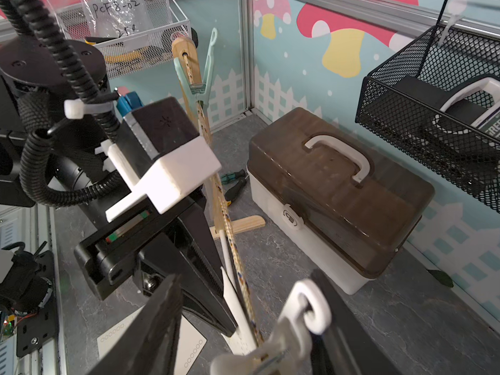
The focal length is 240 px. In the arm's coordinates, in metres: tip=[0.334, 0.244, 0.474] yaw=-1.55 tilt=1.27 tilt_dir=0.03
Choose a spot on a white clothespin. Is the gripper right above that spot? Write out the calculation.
White clothespin: pixel (296, 323)
Going straight down, the gripper lands: below the picture
Error right in the picture: about 0.018 m
Error up in the picture: about -0.013 m (measured in the arm's xy plane; from this camera angle, the point appears above the landing spot)
Picture right, in the arm's axes = (cos(yaw), sin(yaw)) = (cos(-1.55), sin(-1.55)) = (0.021, -1.000)
Picture up, in the arm's axes = (-sin(yaw), cos(yaw)) = (1.000, 0.021)
Move = error right * picture right + error up * picture up = 0.018 * (0.021, -1.000) + (-0.013) * (1.000, 0.021) = (-0.013, -0.018) m
Target = tip + move = (0.334, 0.244) + (-0.013, -0.018) = (0.321, 0.226) m
Length of the move = sqrt((-0.013)^2 + (-0.018)^2) = 0.022 m
Lined up (within 0.02 m)? 0.022 >= 0.02, so no
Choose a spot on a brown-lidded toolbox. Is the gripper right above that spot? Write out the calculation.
Brown-lidded toolbox: pixel (330, 186)
Going straight down, the gripper lands: below the picture
Error right in the picture: about 0.150 m
Error up in the picture: about 0.241 m
Picture right, in the arm's axes = (cos(yaw), sin(yaw)) = (cos(-1.55), sin(-1.55)) = (0.021, -1.000)
Picture up, in the arm's axes = (-sin(yaw), cos(yaw)) = (1.000, 0.021)
Move = error right * picture right + error up * picture up = 0.150 * (0.021, -1.000) + 0.241 * (1.000, 0.021) = (0.244, -0.145) m
Target = tip + move = (0.334, 0.244) + (0.244, -0.145) = (0.578, 0.099) m
Length of the move = sqrt(0.244^2 + (-0.145)^2) = 0.284 m
Lined up (within 0.02 m)? 0.284 >= 0.02, so no
